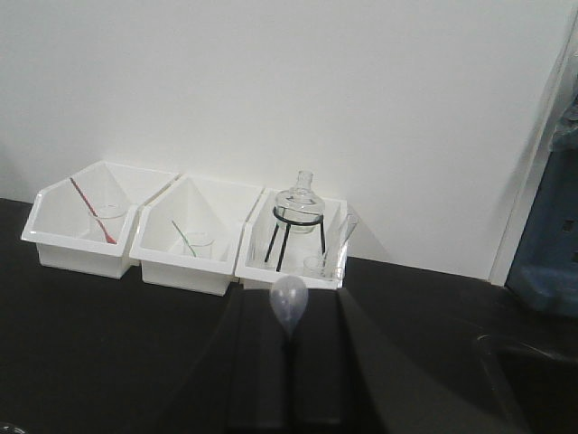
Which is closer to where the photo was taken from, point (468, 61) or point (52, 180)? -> point (468, 61)
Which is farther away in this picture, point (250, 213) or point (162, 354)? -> point (250, 213)
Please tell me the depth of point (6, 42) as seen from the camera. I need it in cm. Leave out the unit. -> 79.0
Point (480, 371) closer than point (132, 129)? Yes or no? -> Yes.
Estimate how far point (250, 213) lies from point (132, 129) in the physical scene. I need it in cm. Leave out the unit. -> 29.2
